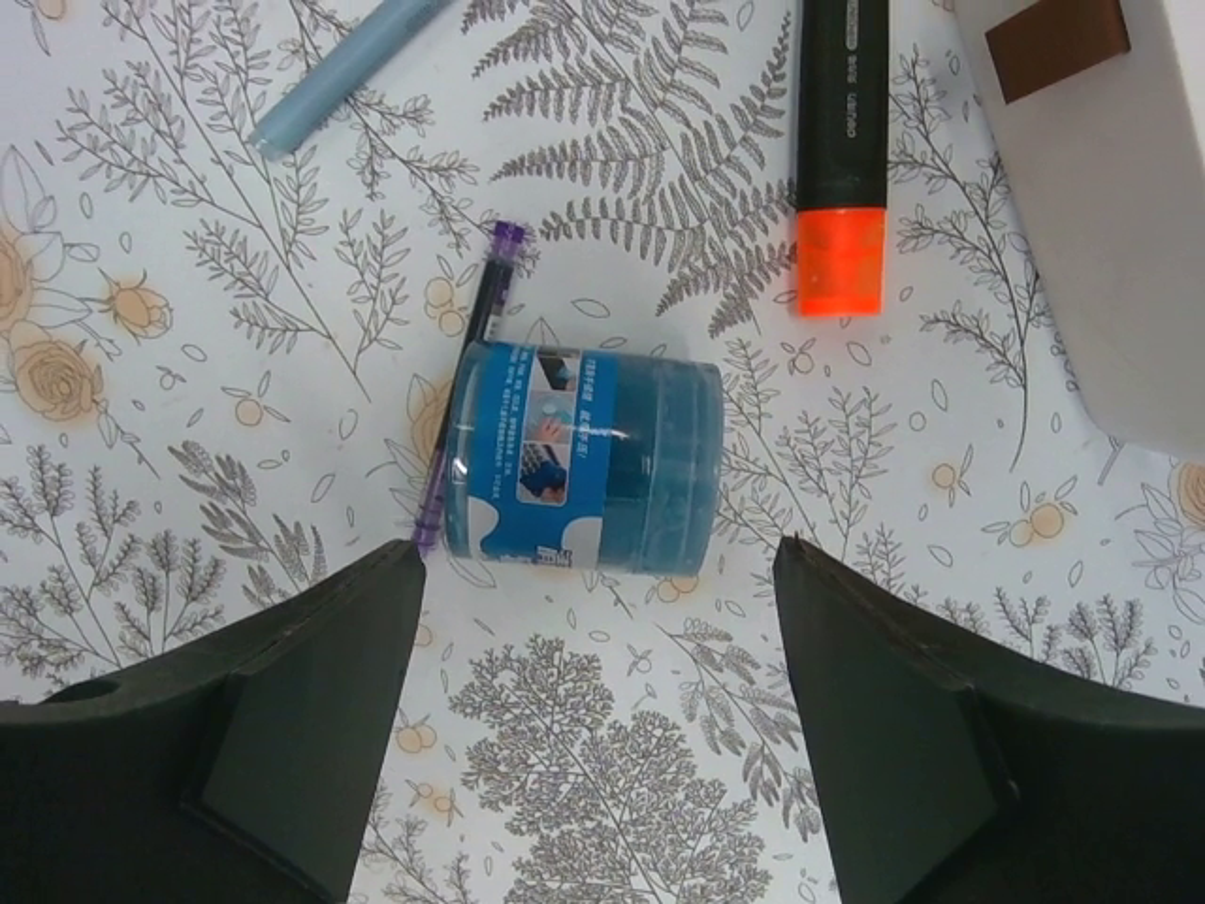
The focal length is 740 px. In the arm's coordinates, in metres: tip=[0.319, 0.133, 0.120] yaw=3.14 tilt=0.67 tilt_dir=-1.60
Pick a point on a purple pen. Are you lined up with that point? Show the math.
Purple pen: at (509, 236)
Going straight down, the gripper lands at: (594, 502)
Error right in the image: about -0.026 m
Error up in the image: about 0.071 m
Image right, in the arm's axes = (cos(yaw), sin(yaw)) = (cos(3.14), sin(3.14)) = (-1.000, 0.002)
Image up, in the arm's axes = (-sin(yaw), cos(yaw)) = (-0.002, -1.000)
Move = error right * image right + error up * image up = -0.026 * (-1.000, 0.002) + 0.071 * (-0.002, -1.000) = (0.026, -0.071) m
Target = tip + move = (0.319, 0.133) + (0.026, -0.071) = (0.345, 0.062) m
Distance to move = sqrt(0.026^2 + (-0.071)^2) = 0.076 m
Lined up (within 0.02 m)? 0.076 >= 0.02, so no
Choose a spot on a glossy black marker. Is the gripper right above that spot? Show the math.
Glossy black marker: at (848, 42)
Going straight down, the gripper lands at: (594, 502)
Error right in the image: about 0.074 m
Error up in the image: about 0.125 m
Image right, in the arm's axes = (cos(yaw), sin(yaw)) = (cos(3.14), sin(3.14)) = (-1.000, 0.002)
Image up, in the arm's axes = (-sin(yaw), cos(yaw)) = (-0.002, -1.000)
Move = error right * image right + error up * image up = 0.074 * (-1.000, 0.002) + 0.125 * (-0.002, -1.000) = (-0.074, -0.125) m
Target = tip + move = (0.319, 0.133) + (-0.074, -0.125) = (0.245, 0.008) m
Distance to move = sqrt((-0.074)^2 + (-0.125)^2) = 0.145 m
Lined up (within 0.02 m)? 0.145 >= 0.02, so no
